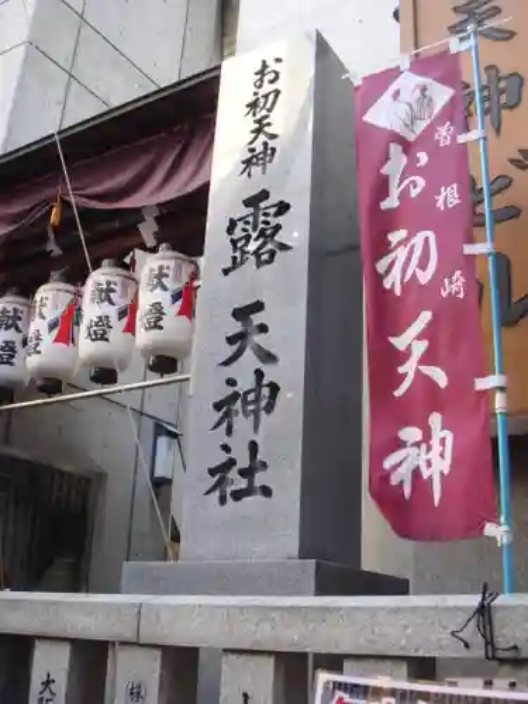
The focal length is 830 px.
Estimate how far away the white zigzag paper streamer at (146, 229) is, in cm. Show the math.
Edges: (148, 206), (147, 248)
True span ≈ 35.2 cm
Span in pixels = sqrt((148 - 147)^2 + (248 - 206)^2) = 42 px
Distance from the camera = focal length * true span / span in pixels = 830 * 35.2 / 42 = 695.6 cm
